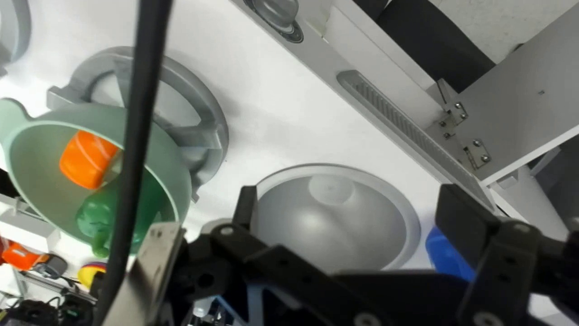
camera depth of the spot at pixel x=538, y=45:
415 millimetres.
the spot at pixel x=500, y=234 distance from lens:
112 millimetres.
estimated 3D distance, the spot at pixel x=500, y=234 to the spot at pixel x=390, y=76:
402 millimetres.
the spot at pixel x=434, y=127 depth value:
489 millimetres.
